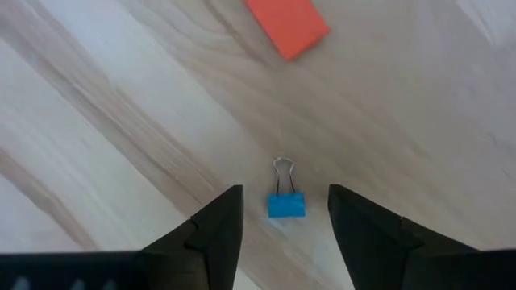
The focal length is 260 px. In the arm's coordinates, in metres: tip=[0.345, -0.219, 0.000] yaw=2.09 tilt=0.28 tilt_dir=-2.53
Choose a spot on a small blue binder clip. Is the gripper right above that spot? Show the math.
Small blue binder clip: at (287, 204)
Spot straight below the gripper: (284, 193)
Gap right in the image ≈ 0.001 m
Gap up in the image ≈ -0.004 m
Image right, in the arm's axes = (cos(yaw), sin(yaw)) = (cos(2.09), sin(2.09)) = (-0.496, 0.868)
Image up, in the arm's axes = (-sin(yaw), cos(yaw)) = (-0.868, -0.496)
Move = gap right · image right + gap up · image up = 0.001 · (-0.496, 0.868) + (-0.004) · (-0.868, -0.496) = (0.003, 0.003) m
Goal = tip + move = (0.345, -0.219) + (0.003, 0.003) = (0.348, -0.216) m
Distance to move = √(0.003² + 0.003²) = 0.004 m
Lined up (within 0.02 m)? 0.004 < 0.02, so yes
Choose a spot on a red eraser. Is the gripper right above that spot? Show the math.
Red eraser: at (287, 26)
Spot straight below the gripper: (284, 193)
Gap right in the image ≈ 0.000 m
Gap up in the image ≈ 0.065 m
Image right, in the arm's axes = (cos(yaw), sin(yaw)) = (cos(2.09), sin(2.09)) = (-0.496, 0.868)
Image up, in the arm's axes = (-sin(yaw), cos(yaw)) = (-0.868, -0.496)
Move = gap right · image right + gap up · image up = 0.000 · (-0.496, 0.868) + 0.065 · (-0.868, -0.496) = (-0.056, -0.032) m
Goal = tip + move = (0.345, -0.219) + (-0.056, -0.032) = (0.289, -0.251) m
Distance to move = √((-0.056)² + (-0.032)²) = 0.064 m
Lined up (within 0.02 m)? 0.064 ≥ 0.02, so no
